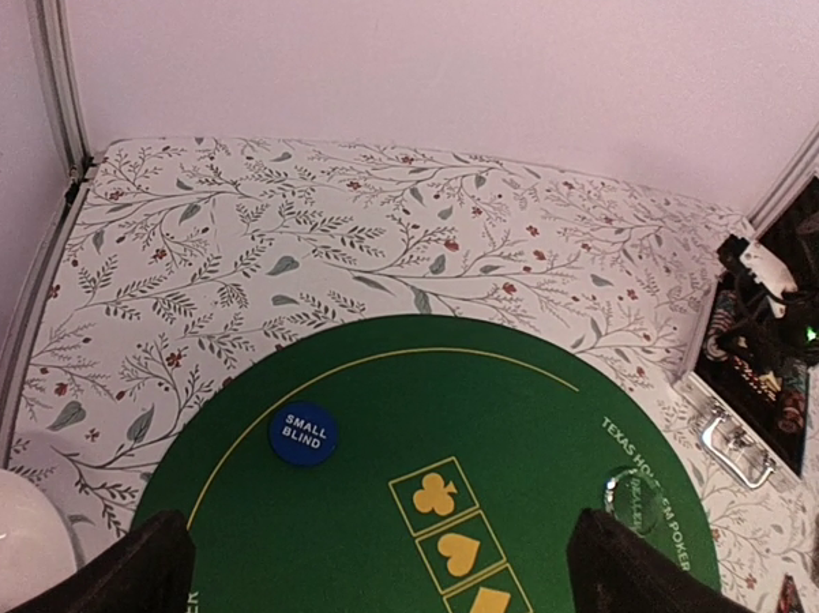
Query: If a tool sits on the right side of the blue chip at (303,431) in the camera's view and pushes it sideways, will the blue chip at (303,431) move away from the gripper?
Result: Yes.
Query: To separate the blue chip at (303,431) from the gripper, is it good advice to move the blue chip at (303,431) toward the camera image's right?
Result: No.
